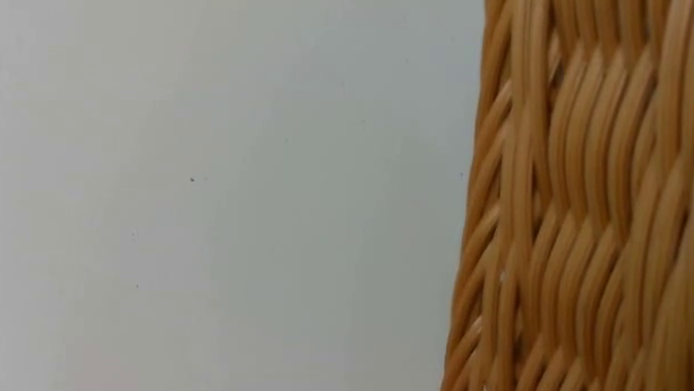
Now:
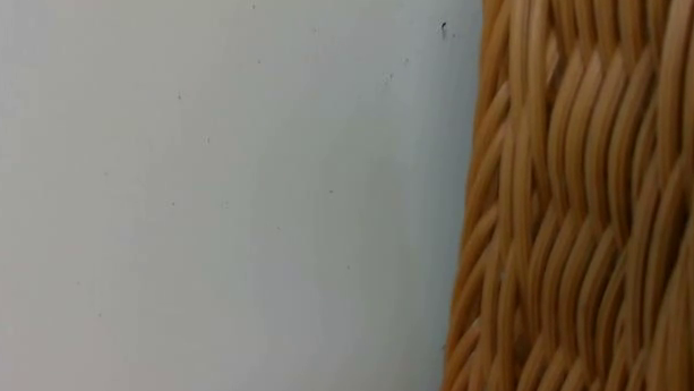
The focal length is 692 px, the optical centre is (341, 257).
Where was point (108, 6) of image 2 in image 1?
[304, 16]
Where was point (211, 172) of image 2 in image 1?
[371, 150]
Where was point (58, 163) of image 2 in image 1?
[260, 131]
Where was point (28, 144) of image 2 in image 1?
[241, 114]
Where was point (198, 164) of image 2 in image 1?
[361, 142]
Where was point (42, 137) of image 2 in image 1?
[251, 110]
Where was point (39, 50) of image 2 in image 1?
[254, 46]
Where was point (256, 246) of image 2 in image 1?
[403, 215]
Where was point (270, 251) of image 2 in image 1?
[414, 220]
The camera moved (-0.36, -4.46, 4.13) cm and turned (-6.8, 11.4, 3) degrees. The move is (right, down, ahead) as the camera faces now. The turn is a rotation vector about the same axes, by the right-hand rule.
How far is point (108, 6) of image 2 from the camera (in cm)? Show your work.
In image 1: (304, 16)
Lens distortion: small
With the camera's turn undone = (304, 16) rotated by (6.8, -11.4, -3) degrees = (141, -85)
Disparity in y = -85 − 6 = -91 px
Pixels from centre = -85 − 257 = -342 px
Depth = (focal length × move down − pixels from centre × move ahead) ÷ disparity = (692 × (-4.46) − (-342) × 4.13) ÷ (-91) = (-3086.32 − (-1412.46)) ÷ (-91) = -1673.86 ÷ (-91) = 18.4 cm
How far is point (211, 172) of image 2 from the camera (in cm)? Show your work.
In image 1: (371, 150)
Lens distortion: small
With the camera's turn undone = (371, 150) rotated by (6.8, -11.4, -3) degrees = (223, 64)
Disparity in y = 64 − 172 = -108 px
Pixels from centre = 64 − 257 = -193 px
Depth = (focal length × move down − pixels from centre × move ahead) ÷ disparity = (692 × (-4.46) − (-193) × 4.13) ÷ (-108) = (-3086.32 − (-797.09)) ÷ (-108) = -2289.23 ÷ (-108) = 21.2 cm
